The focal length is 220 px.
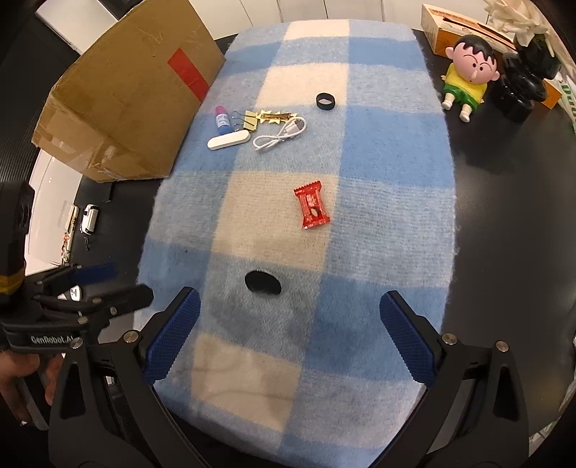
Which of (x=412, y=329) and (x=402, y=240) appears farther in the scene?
(x=402, y=240)

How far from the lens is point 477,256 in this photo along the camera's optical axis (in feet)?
0.562

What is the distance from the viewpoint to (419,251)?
0.629ft

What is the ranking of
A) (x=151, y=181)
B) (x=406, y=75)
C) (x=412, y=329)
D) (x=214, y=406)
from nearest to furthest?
1. (x=412, y=329)
2. (x=214, y=406)
3. (x=406, y=75)
4. (x=151, y=181)

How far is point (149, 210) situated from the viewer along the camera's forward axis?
0.298 m

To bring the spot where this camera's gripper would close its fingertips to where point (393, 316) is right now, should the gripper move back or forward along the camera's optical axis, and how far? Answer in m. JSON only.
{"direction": "back", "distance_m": 0.033}

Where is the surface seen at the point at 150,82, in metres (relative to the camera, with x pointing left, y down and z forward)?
(0.187, -0.196, 0.207)

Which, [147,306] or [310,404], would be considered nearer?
[147,306]

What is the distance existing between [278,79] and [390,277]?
0.317m

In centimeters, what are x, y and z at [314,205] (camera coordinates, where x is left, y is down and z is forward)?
(-2.5, -2.2, 21.6)

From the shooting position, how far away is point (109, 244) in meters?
0.319

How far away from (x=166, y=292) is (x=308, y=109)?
0.308 metres

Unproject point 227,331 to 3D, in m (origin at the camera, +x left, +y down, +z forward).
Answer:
(0.069, 0.117, 0.224)

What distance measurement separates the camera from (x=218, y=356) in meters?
0.220

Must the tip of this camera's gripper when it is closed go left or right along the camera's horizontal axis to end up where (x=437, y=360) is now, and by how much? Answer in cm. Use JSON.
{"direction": "right", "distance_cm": 5.3}

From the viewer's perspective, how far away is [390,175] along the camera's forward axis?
21.6cm

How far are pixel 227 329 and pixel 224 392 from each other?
0.089 m

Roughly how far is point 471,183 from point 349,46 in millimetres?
297

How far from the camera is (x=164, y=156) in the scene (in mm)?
273

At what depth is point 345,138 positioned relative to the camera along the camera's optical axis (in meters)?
0.240

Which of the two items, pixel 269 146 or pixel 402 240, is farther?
pixel 269 146

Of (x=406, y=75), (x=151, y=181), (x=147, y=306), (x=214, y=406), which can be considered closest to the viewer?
(x=147, y=306)

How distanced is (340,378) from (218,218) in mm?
226

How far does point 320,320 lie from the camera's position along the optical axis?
0.203 meters

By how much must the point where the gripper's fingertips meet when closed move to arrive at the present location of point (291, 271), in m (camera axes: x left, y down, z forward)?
(-0.002, 0.008, 0.092)

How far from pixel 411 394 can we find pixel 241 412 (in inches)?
7.78

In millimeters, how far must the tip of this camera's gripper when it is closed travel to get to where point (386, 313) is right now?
58
